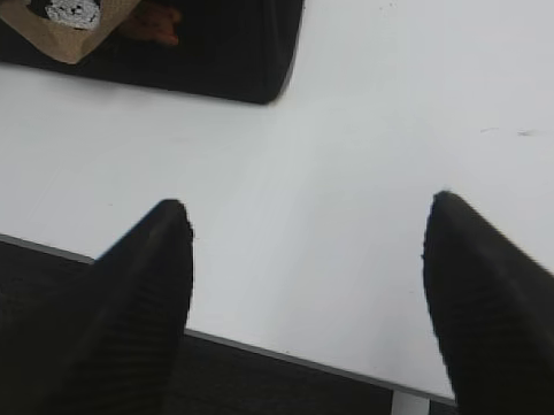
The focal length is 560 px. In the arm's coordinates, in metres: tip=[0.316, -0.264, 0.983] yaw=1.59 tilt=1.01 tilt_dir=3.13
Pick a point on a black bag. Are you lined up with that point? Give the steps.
Black bag: pixel (214, 30)
Spot straight below the gripper: (285, 399)
Error right in the picture: about -0.047 m
Error up in the picture: about 0.194 m
Picture right, in the arm's axes = (cos(yaw), sin(yaw)) = (cos(1.59), sin(1.59)) = (-0.019, 1.000)
Picture up, in the arm's axes = (-sin(yaw), cos(yaw)) = (-1.000, -0.019)
Move = error right * picture right + error up * picture up = -0.047 * (-0.019, 1.000) + 0.194 * (-1.000, -0.019) = (-0.193, -0.051) m
New position = tip + move = (0.316, -0.264) + (-0.193, -0.051) = (0.123, -0.315) m
Length of the move = sqrt((-0.193)^2 + (-0.051)^2) = 0.200 m
Lined up (within 0.02 m)? 0.200 >= 0.02, so no
